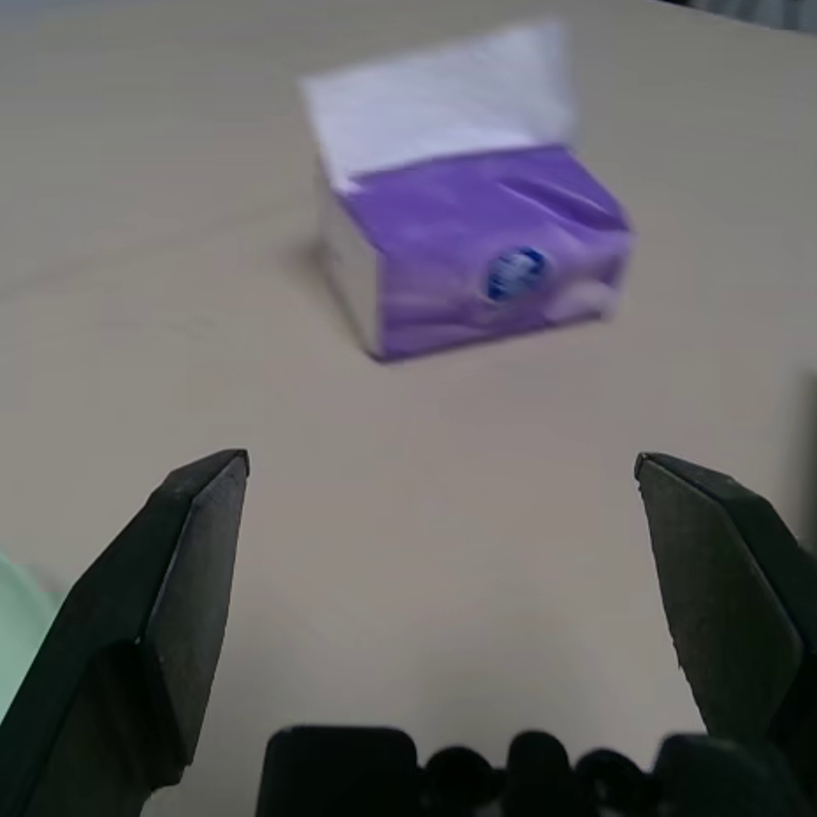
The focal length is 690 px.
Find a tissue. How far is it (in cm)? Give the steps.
Location: (468, 229)
Edges: (429, 52), (500, 336)
Span in the image = sqrt((500 - 429)^2 + (336 - 52)^2) = 293 px
Actual span ≈ 12.4 cm
Distance = focal length * actual span / span in the image = 690 * 12.4 / 293 = 29.2 cm
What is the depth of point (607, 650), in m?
0.206
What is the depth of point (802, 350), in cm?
31.4
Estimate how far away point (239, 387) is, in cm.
29.3
